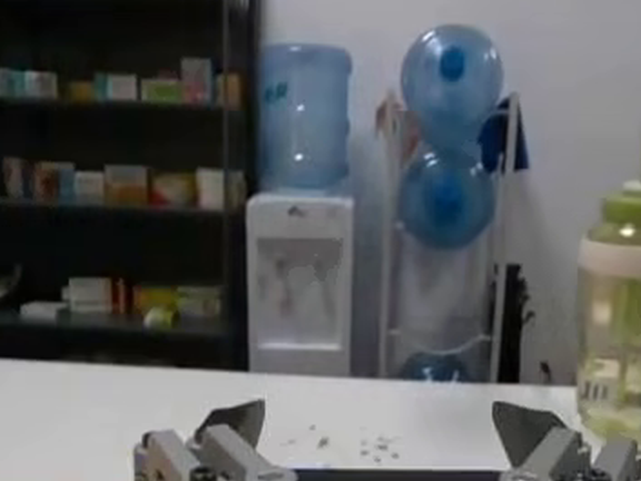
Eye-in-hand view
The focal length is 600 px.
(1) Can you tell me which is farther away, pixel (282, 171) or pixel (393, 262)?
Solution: Pixel (393, 262).
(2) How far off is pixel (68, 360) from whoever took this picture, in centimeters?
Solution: 211cm.
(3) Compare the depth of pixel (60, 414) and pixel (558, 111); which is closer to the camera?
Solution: Pixel (60, 414).
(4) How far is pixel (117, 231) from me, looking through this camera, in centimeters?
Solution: 211cm.
